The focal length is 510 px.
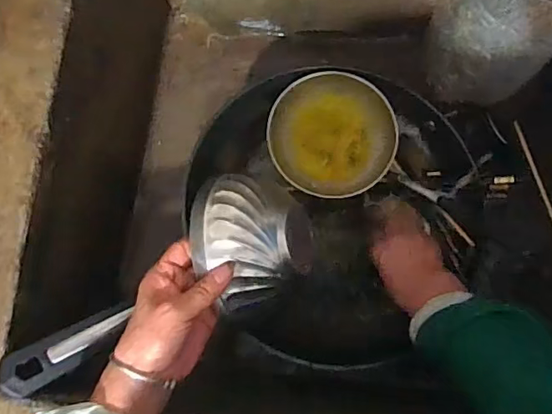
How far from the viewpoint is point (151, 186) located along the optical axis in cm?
71.1

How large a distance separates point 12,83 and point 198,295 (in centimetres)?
25.3

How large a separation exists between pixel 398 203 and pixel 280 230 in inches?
8.40

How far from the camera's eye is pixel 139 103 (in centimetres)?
66.4

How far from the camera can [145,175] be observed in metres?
0.705

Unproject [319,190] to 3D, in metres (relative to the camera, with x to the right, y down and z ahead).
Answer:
(0.054, -0.020, 0.628)

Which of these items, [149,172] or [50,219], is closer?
[50,219]

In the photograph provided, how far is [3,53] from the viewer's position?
0.473m

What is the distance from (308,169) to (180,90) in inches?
9.16

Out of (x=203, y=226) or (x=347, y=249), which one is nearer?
(x=203, y=226)

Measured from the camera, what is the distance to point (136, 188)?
0.691m

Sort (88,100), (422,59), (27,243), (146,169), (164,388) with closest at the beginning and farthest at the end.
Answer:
1. (164,388)
2. (27,243)
3. (88,100)
4. (422,59)
5. (146,169)

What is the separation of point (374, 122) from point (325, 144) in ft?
0.221

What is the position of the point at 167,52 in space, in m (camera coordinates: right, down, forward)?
(-0.149, -0.214, 0.714)

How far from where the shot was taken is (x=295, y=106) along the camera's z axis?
2.084 ft

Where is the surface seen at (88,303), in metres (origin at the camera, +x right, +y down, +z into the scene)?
(-0.216, 0.112, 0.605)

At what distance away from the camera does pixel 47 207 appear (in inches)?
19.38

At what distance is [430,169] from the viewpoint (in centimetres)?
63.7

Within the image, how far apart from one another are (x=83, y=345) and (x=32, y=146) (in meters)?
0.185

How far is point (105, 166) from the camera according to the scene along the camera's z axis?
599 mm

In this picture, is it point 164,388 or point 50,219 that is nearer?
point 164,388

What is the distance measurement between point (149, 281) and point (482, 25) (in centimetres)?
36.0

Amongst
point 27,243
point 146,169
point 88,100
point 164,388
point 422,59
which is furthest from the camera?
point 146,169
